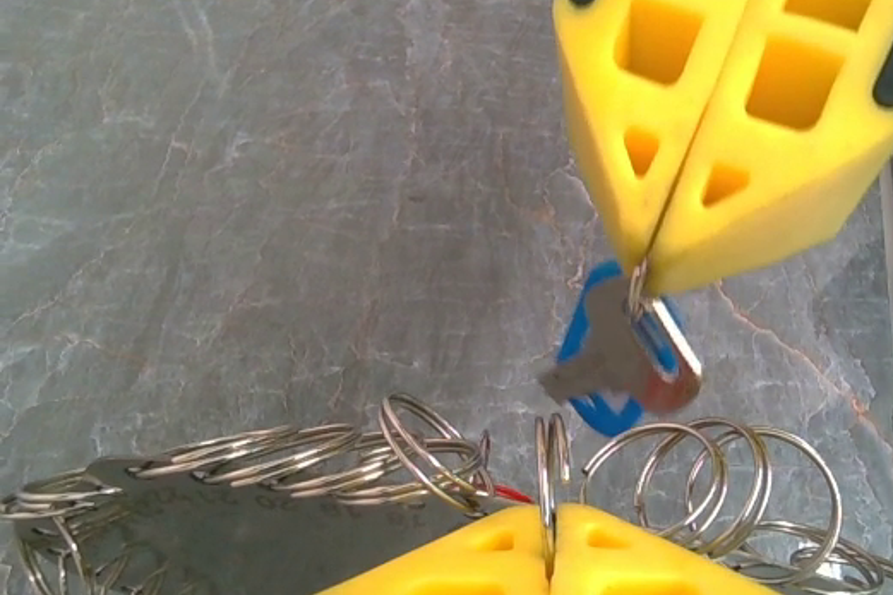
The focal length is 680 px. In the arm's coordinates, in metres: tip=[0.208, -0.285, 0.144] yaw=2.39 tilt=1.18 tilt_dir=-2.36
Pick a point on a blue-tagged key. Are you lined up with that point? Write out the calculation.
Blue-tagged key: pixel (621, 367)
Going straight down, the gripper lands: below the image
Error right in the image ≈ 0.012 m
Error up in the image ≈ 0.028 m
Image right, in the arm's axes = (cos(yaw), sin(yaw)) = (cos(2.39), sin(2.39)) = (-0.731, 0.683)
Image up, in the arm's axes = (-sin(yaw), cos(yaw)) = (-0.683, -0.731)
Move = error right · image right + error up · image up = 0.012 · (-0.731, 0.683) + 0.028 · (-0.683, -0.731) = (-0.028, -0.012) m
New position = tip + move = (0.208, -0.285) + (-0.028, -0.012) = (0.180, -0.297) m
Distance to move = √((-0.028)² + (-0.012)²) = 0.030 m
Lined up (within 0.02 m)? 0.030 ≥ 0.02, so no
